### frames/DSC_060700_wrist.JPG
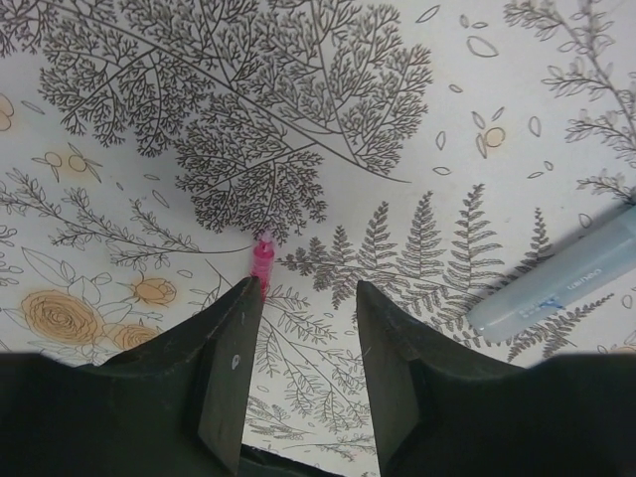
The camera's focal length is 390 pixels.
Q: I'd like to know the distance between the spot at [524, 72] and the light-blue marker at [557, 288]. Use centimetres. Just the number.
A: 9.0
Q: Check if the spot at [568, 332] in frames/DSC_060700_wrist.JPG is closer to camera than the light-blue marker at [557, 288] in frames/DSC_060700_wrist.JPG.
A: no
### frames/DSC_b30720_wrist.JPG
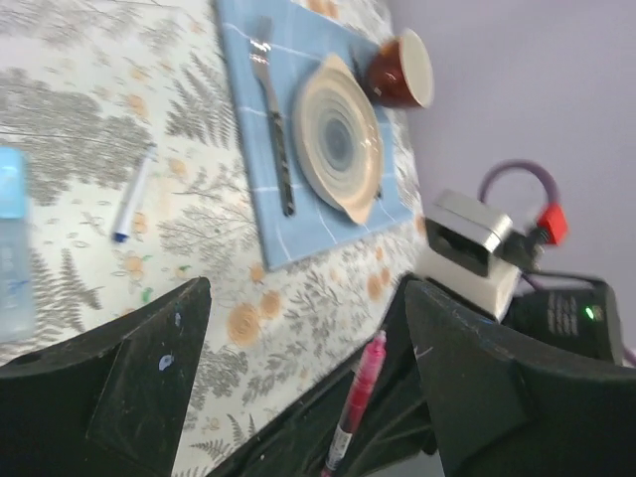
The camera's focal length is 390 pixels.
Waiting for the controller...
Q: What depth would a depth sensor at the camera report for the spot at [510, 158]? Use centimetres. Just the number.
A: 68.8
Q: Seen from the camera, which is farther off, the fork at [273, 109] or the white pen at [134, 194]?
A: fork
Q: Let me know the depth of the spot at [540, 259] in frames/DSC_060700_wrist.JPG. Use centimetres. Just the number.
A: 17.3
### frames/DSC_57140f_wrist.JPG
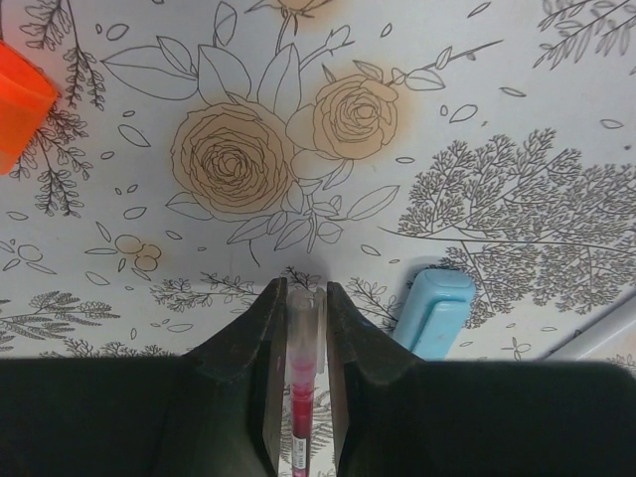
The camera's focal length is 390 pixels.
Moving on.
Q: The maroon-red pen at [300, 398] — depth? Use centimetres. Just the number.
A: 15.8
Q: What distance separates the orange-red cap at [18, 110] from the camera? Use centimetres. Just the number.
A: 10.2
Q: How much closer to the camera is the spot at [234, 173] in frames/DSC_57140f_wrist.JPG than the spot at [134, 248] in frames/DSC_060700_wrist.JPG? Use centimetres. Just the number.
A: 4.5
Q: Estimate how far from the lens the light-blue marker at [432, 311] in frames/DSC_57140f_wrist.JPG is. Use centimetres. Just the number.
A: 14.5
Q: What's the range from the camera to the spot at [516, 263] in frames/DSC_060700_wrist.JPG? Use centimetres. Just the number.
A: 17.4
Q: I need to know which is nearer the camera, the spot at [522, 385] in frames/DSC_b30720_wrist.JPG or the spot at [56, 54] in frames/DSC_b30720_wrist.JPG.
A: spot at [522, 385] in frames/DSC_b30720_wrist.JPG
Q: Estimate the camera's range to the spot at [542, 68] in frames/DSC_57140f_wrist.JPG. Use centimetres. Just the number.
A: 11.2
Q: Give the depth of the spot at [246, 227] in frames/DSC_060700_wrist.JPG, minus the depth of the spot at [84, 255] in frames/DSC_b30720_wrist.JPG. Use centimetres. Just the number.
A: -11.0
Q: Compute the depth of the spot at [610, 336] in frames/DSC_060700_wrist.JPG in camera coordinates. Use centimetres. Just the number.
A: 20.0
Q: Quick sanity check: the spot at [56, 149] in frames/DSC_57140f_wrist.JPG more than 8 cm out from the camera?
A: yes
